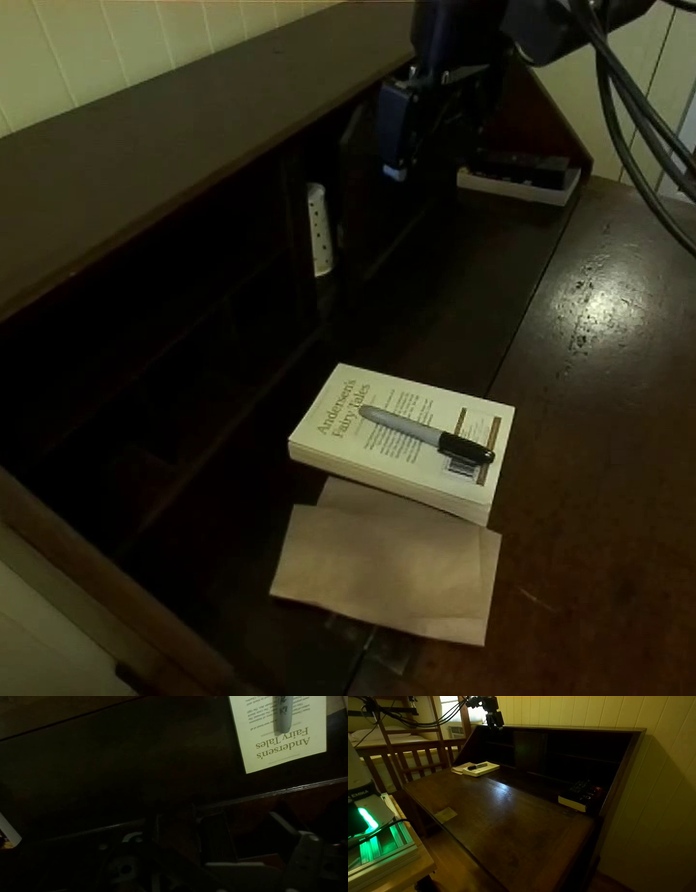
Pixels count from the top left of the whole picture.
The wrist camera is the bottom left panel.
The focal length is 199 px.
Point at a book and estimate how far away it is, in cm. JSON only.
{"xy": [262, 736], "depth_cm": 32.2}
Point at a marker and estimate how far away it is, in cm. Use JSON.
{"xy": [283, 717], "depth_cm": 29.0}
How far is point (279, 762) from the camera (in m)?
0.344
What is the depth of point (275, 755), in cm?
33.8
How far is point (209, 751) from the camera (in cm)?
35.7
